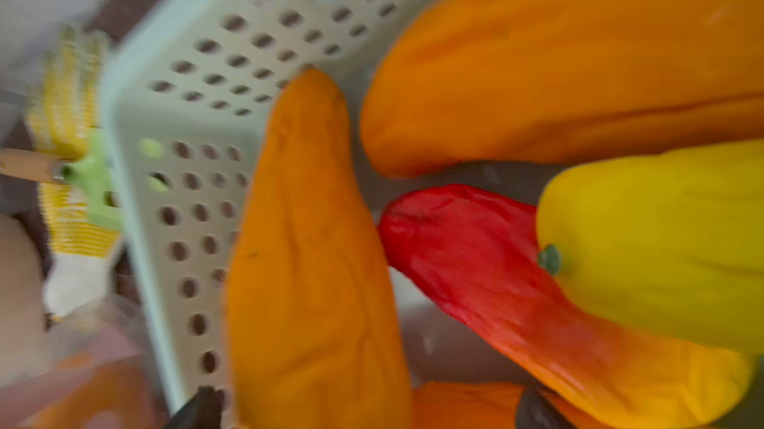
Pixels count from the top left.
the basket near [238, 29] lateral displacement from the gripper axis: left: 5.0 centimetres
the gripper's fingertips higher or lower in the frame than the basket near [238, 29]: lower
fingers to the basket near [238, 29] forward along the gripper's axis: 8.7 centimetres
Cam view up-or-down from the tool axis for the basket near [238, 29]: up
